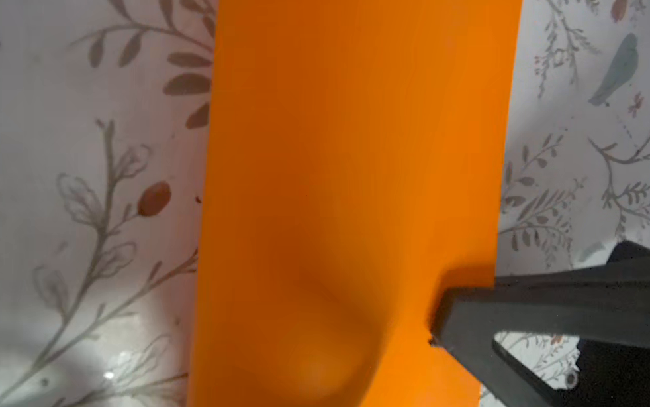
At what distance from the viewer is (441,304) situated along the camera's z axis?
13.4 centimetres

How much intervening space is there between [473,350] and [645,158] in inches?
6.23

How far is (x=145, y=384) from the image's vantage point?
4.05 inches

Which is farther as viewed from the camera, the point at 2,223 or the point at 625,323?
the point at 625,323

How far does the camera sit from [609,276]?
0.470 feet

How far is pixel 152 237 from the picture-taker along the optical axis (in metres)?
0.09

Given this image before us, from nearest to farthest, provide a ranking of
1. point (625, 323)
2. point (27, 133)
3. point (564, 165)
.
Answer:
point (27, 133), point (625, 323), point (564, 165)

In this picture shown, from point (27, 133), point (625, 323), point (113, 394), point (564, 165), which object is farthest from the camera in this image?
point (564, 165)

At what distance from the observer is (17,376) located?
0.09 m

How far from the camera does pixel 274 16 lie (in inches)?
3.41

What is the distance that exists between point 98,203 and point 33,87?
23 millimetres

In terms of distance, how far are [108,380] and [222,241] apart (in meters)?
0.04

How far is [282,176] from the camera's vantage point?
9.6 cm

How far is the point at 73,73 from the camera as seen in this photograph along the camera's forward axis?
7.5 cm

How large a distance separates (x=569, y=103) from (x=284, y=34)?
0.13 meters

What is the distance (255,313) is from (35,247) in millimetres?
47

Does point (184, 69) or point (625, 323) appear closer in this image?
point (184, 69)

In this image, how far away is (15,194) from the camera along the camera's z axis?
75 mm

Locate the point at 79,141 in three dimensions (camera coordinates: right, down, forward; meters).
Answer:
(-0.046, -0.011, 0.079)

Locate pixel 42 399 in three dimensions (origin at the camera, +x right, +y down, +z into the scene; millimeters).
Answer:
(-60, 38, 89)

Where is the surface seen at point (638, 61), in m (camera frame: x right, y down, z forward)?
(0.128, -0.055, 0.196)

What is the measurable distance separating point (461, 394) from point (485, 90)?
0.09 metres

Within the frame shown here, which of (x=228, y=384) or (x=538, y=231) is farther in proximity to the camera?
(x=538, y=231)
